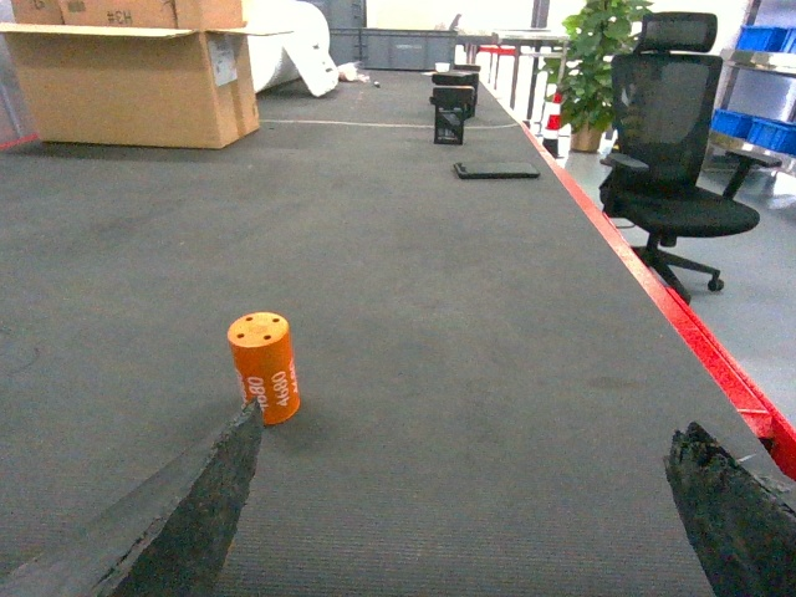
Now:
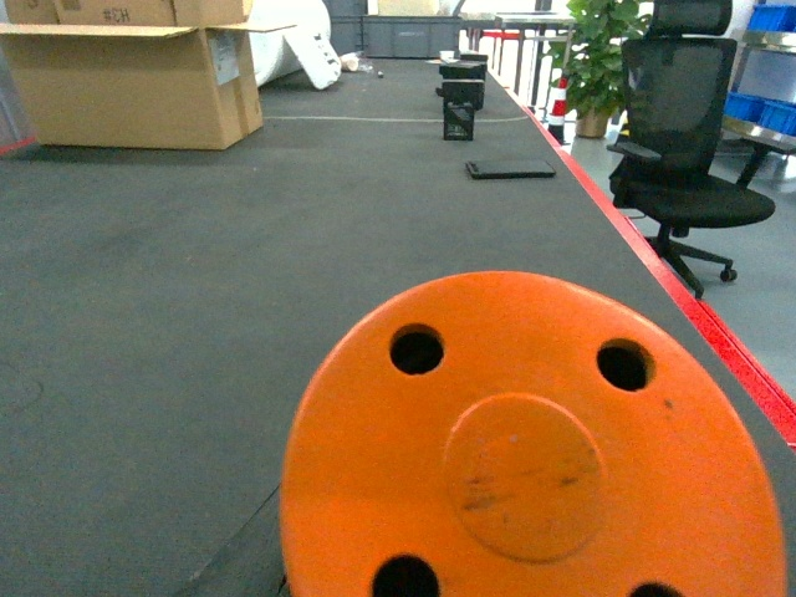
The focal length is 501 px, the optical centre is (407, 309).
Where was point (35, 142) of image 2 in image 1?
[37, 138]
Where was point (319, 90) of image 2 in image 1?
[315, 97]
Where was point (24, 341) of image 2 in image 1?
[21, 312]
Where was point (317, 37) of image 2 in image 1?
[316, 47]
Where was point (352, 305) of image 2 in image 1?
[337, 286]
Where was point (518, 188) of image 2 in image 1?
[503, 187]
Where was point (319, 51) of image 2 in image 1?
[317, 60]
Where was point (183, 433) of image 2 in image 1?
[170, 392]
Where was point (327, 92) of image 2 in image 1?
[324, 99]
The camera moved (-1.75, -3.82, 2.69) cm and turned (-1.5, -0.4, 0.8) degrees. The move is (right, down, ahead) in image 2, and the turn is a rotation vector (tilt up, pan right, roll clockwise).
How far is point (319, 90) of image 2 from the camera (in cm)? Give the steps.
Match in image 1: (315, 97)
Lens distortion: small
With the camera's turn undone = (315, 97) rotated by (1.5, 0.4, -0.8) degrees = (315, 83)
Disparity in y = 83 − 90 = -7 px, too small to triangulate
Depth by eye ≈ 183.8 cm
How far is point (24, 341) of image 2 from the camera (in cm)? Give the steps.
Match in image 1: (21, 312)
Lens distortion: small
With the camera's turn undone = (21, 312) rotated by (1.5, 0.4, -0.8) degrees = (27, 304)
Disparity in y = 304 − 341 = -37 px
Pixels from centre = 304 − 309 = -5 px
Depth = (focal length × move down − pixels from centre × move ahead) ÷ disparity = (501 × (-3.82) − (-5) × 2.69) ÷ (-37) = (-1913.82 − (-13.45)) ÷ (-37) = -1900.37 ÷ (-37) = 51.4 cm
